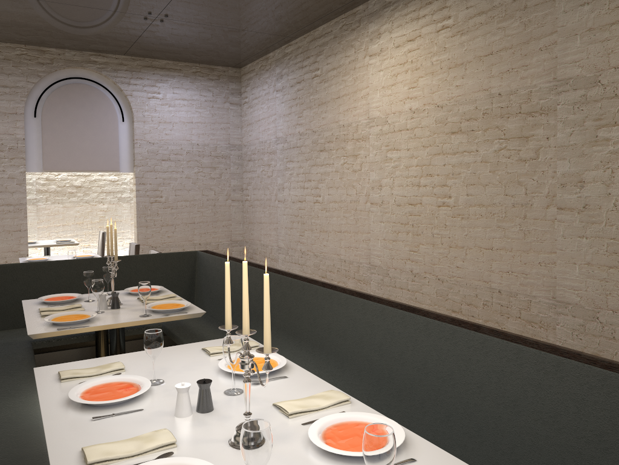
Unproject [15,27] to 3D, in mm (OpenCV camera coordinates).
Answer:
(-4010, -2484, 7304)

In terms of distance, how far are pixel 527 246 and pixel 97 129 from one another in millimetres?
6997

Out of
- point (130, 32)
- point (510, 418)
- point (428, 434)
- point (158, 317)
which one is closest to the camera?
point (510, 418)

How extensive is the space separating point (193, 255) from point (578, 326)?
351 centimetres

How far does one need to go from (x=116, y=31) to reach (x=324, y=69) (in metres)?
2.98

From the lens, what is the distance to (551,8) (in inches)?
170

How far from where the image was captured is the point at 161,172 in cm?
924

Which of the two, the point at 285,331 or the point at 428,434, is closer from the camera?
the point at 428,434

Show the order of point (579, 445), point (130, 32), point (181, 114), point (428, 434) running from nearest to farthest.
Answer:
point (579, 445), point (428, 434), point (130, 32), point (181, 114)

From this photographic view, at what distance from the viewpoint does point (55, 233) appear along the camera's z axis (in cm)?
980

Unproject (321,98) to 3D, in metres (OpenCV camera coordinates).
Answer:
(0.16, -1.55, 7.47)

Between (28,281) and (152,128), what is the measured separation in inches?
194

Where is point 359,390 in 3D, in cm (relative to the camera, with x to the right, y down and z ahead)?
(27, 97, 290)

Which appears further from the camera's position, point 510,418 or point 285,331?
point 285,331

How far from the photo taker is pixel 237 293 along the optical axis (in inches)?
175

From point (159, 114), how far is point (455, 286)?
19.9 feet

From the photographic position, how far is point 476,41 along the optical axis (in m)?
5.02

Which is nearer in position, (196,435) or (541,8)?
(196,435)

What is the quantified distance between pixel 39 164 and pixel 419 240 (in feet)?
20.1

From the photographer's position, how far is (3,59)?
803 centimetres

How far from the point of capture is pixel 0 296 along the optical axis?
14.9ft

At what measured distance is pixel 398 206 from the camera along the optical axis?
6.09 metres

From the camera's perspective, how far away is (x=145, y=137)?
358 inches
